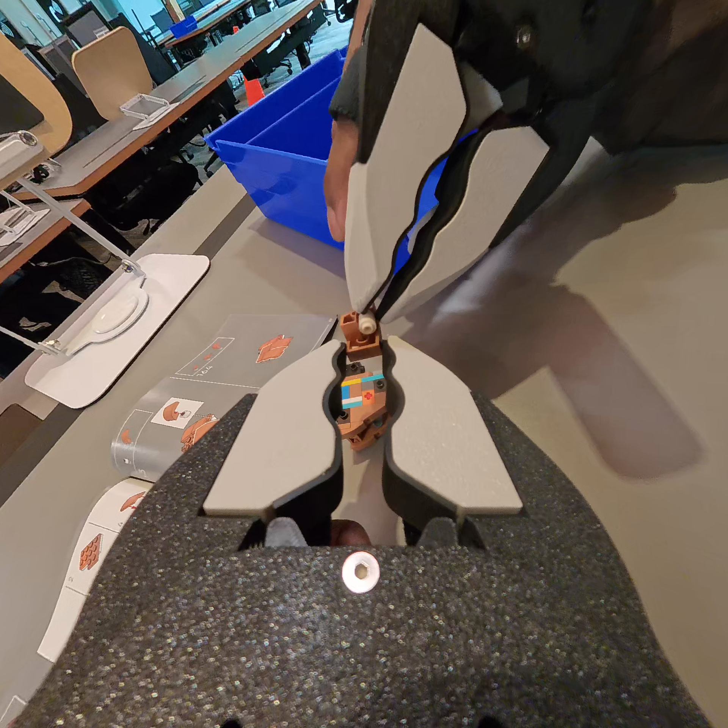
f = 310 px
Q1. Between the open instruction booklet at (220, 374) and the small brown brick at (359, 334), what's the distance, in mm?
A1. roughly 156 mm

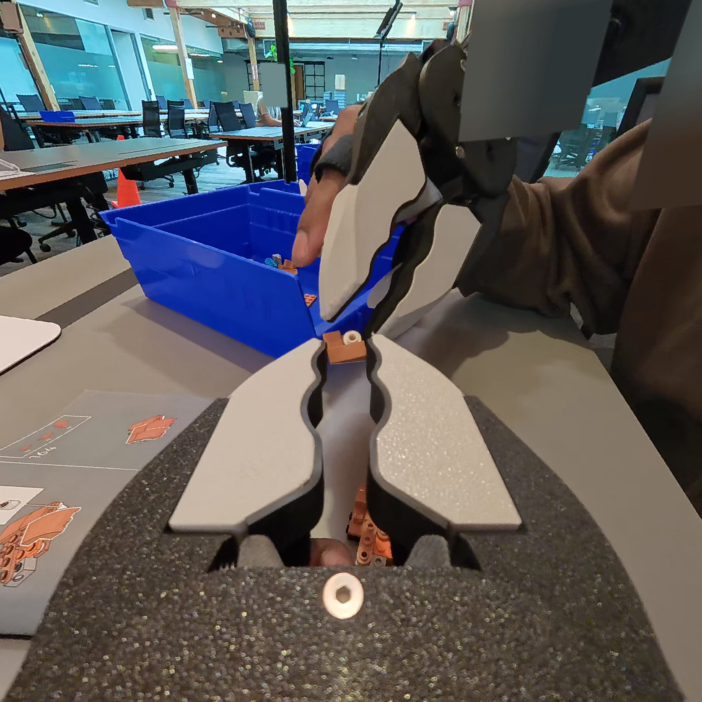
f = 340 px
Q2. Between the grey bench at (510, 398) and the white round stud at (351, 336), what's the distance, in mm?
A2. roughly 214 mm

